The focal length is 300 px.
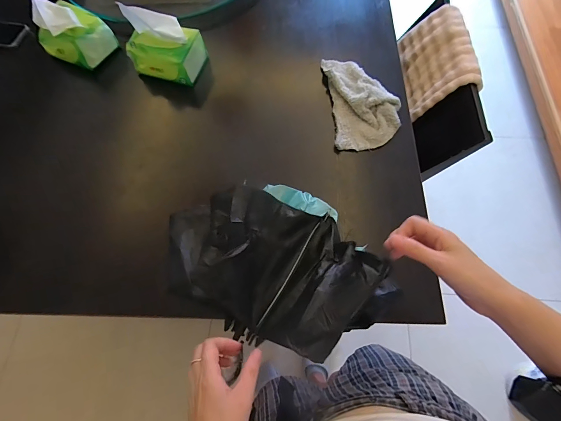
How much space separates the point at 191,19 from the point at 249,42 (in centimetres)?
15.7

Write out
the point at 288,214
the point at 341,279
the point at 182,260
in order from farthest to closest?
the point at 182,260 → the point at 288,214 → the point at 341,279

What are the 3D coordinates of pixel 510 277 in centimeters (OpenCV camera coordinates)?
(112.2, 32.6, 144.7)

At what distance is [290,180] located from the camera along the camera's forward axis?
2.419 feet

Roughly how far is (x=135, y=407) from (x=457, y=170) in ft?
6.644

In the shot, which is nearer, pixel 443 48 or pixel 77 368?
pixel 443 48

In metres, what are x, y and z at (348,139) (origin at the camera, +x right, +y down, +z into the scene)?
(0.133, -0.139, 0.577)

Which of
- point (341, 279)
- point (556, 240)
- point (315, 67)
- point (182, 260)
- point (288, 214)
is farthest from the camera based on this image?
point (556, 240)

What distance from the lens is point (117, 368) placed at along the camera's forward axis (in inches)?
57.83

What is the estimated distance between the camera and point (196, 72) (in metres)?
0.652

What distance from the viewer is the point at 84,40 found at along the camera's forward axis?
0.631 meters

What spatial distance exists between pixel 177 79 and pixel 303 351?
59.0cm

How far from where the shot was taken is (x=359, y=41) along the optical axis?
70.3cm

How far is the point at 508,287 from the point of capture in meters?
0.278

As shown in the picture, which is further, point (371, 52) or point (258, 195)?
point (371, 52)

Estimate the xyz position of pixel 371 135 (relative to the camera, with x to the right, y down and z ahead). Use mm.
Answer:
(179, -148, 580)

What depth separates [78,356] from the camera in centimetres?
135.3

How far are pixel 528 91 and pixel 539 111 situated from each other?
15.1 cm

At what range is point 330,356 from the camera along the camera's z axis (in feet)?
4.032

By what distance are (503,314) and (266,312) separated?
266 millimetres

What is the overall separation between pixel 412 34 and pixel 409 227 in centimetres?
68.6

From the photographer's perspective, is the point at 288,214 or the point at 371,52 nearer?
the point at 288,214

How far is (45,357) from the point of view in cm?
125.3
